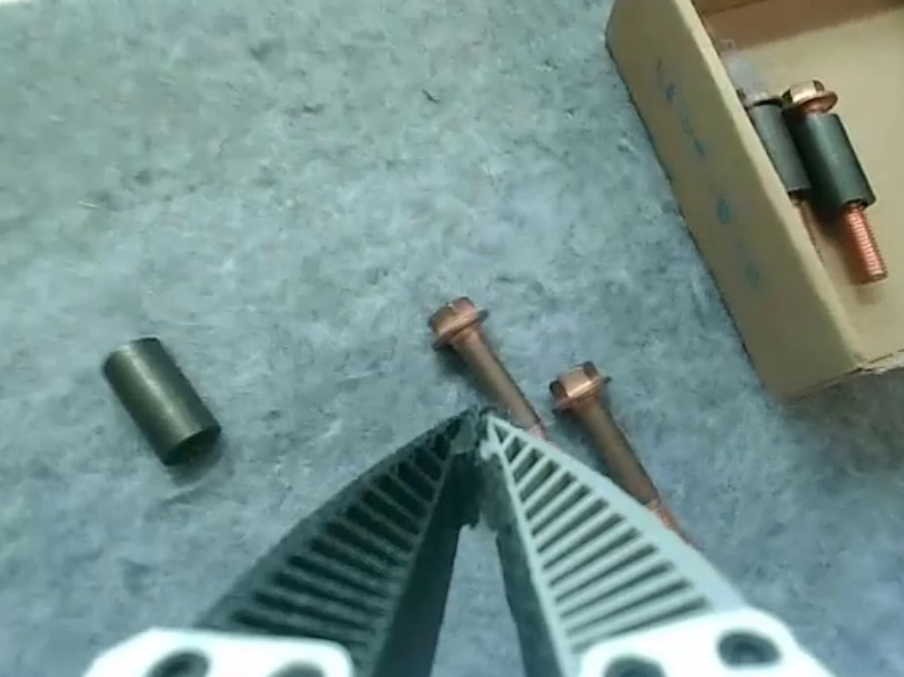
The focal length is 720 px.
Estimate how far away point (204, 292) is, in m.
0.227
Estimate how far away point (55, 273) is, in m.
0.225
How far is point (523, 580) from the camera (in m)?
0.094
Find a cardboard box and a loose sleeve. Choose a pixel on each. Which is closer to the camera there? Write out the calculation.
Cardboard box: at (718, 214), depth: about 22.9 cm
Loose sleeve: at (161, 403), depth: about 20.0 cm
Compare the depths: 20.0 < 22.9
Closer to the camera: loose sleeve
